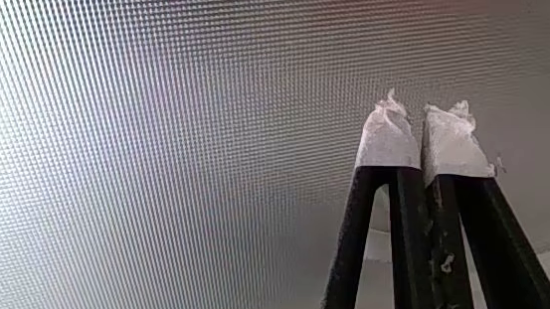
> Please report the distance between the lens and point [434, 34].
A) 13.8 in
B) 23.9 in
C) 41.3 in
A
> Find the real distance, not the image one, between point [491, 67] and point [452, 19].
A) 1.6 in
B) 1.0 in
A
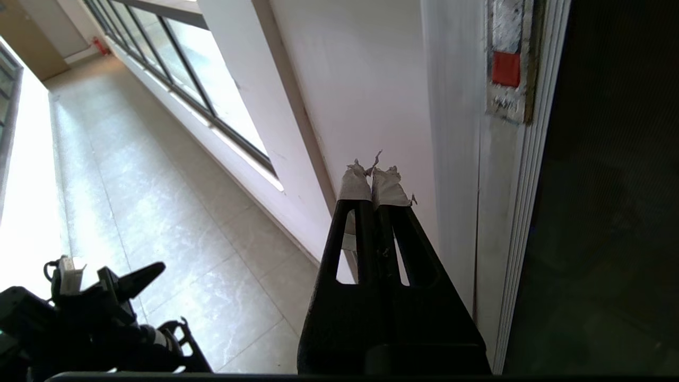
> Please report the distance between the lens and point [61, 296].
A) 10.6 in
B) 18.8 in
C) 3.4 in
D) 6.0 in
B
> Find the real distance, not the image one, between point [61, 296] and point [391, 160].
A) 22.2 in
B) 47.8 in
A
